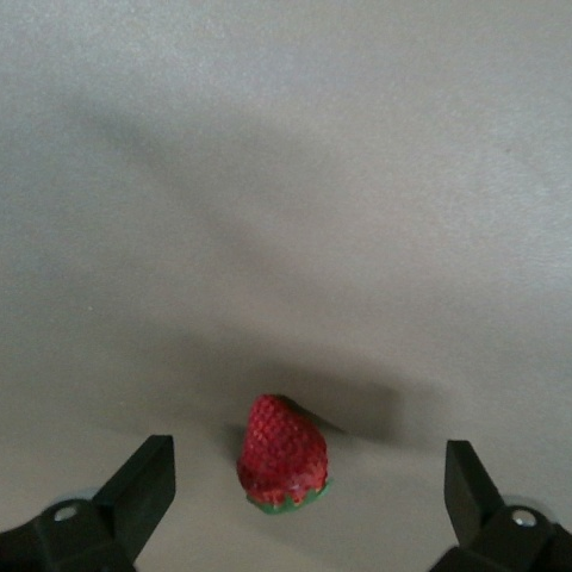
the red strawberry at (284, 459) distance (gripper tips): 0.02 meters.
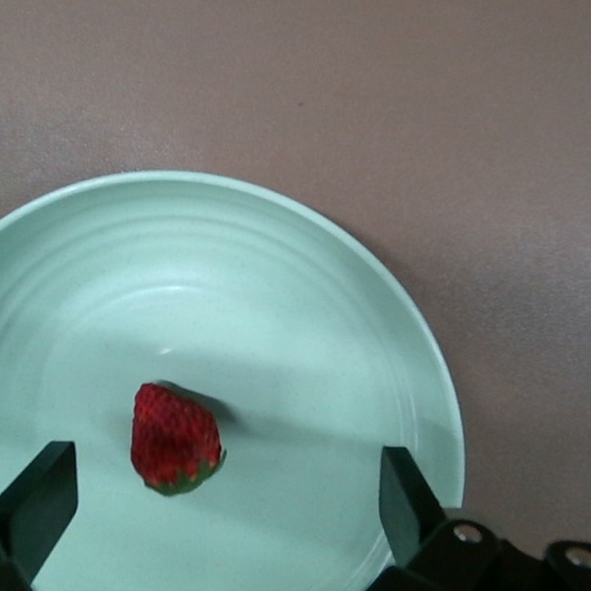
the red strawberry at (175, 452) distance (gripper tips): 0.02 meters.
